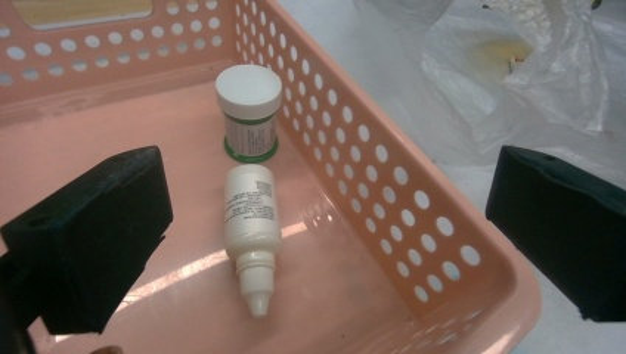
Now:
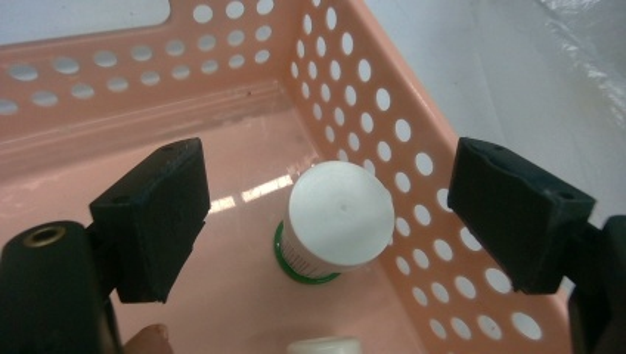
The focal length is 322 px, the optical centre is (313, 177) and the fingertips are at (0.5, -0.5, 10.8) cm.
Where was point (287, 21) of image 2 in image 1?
[228, 14]
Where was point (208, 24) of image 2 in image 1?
[177, 15]
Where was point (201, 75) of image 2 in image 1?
[177, 53]
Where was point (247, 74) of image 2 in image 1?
[208, 54]
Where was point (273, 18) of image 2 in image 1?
[219, 12]
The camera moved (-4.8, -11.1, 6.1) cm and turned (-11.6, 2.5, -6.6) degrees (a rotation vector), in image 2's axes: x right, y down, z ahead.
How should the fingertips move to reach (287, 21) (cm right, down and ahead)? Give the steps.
In image 1: (228, 14)
Lens distortion: small
Corrected for the turn = (228, 14) rotated by (11.6, -2.5, 6.6) degrees = (226, -93)
Parallax in y = -93 - 21 = -114 px
Pixels from centre = -93 - 177 = -270 px
Depth = (focal length × move down - pixels from centre × move ahead) / parallax = (322 × (-11.1) - (-270) × 6.1) / (-114) = (-3574.2 - (-1647)) / (-114) = -1927.2 / (-114) = 16.9 cm
Right of the camera = (x - centre x) × depth / focal length = (287 - 313) × 16.9 / 322 = -1.4 cm
Down from the camera = (y - centre y) × depth / focal length = (21 - 177) × 16.9 / 322 = -8.2 cm
Offset = (right, down, depth) - fingertips = (-1.4, -8.2, 16.9) - (0.5, -0.5, 10.8) = (-1.9, -7.7, 6.1) cm
Between the fingers? no
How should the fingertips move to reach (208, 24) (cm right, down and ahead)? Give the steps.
In image 1: (177, 15)
Lens distortion: small
Corrected for the turn = (177, 15) rotated by (11.6, -2.5, 6.6) degrees = (166, -101)
Parallax in y = -101 - 24 = -125 px
Pixels from centre = -101 - 177 = -278 px
Depth = (focal length × move down - pixels from centre × move ahead) / parallax = (322 × (-11.1) - (-278) × 6.1) / (-125) = (-3574.2 - (-1695.8)) / (-125) = -1878.4 / (-125) = 15.0 cm
Right of the camera = (x - centre x) × depth / focal length = (208 - 313) × 15.0 / 322 = -4.9 cm
Down from the camera = (y - centre y) × depth / focal length = (24 - 177) × 15.0 / 322 = -7.1 cm
Offset = (right, down, depth) - fingertips = (-4.9, -7.1, 15.0) - (0.5, -0.5, 10.8) = (-5.4, -6.6, 4.2) cm
Between the fingers? no
